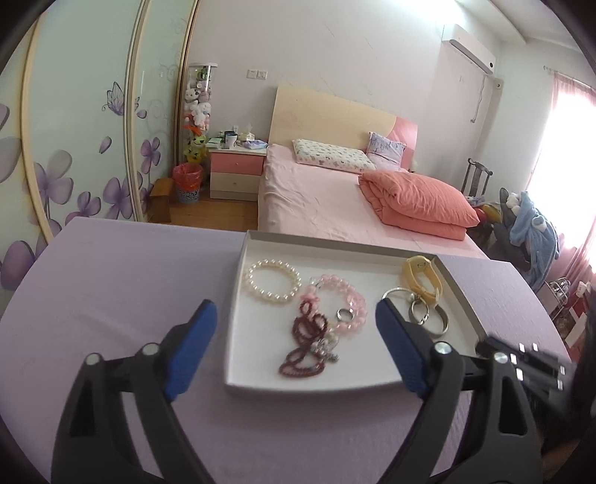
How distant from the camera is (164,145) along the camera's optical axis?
1.533 m

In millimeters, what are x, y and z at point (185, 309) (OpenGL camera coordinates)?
(-122, -72, -221)

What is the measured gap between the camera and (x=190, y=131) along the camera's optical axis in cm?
164.4

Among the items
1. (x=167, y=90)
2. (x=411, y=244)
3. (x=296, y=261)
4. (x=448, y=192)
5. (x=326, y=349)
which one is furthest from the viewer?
(x=167, y=90)

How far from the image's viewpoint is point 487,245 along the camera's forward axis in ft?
5.891

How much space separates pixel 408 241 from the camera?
42.29 inches

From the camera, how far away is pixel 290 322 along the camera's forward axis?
0.781ft

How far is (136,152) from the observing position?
43.79 inches

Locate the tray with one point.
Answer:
[309,387]

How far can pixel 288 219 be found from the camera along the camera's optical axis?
0.999 m

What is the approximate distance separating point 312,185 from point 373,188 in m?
0.393

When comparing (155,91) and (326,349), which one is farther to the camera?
(155,91)

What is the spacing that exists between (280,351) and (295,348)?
1.6 cm

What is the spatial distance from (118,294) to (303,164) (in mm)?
1587

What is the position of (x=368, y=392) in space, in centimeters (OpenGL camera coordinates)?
(6.7, -14.1, -17.5)

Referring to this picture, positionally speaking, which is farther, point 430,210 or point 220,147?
point 220,147

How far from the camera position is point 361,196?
138.8 centimetres

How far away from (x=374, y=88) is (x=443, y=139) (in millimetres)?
1074

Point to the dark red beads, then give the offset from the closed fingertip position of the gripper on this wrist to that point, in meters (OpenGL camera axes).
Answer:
(306, 346), offset (0.009, -0.069, -0.082)
